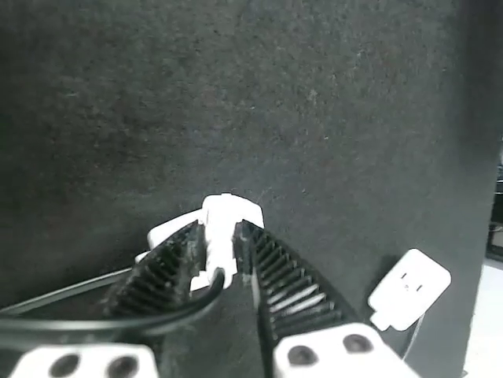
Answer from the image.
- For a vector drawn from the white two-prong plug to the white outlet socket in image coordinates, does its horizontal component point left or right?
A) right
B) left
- A
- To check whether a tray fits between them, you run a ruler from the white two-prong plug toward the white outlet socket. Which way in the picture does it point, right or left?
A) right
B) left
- A
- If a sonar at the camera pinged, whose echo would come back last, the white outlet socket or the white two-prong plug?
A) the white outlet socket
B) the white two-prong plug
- A
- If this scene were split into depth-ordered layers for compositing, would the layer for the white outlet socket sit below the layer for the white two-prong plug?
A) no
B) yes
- B
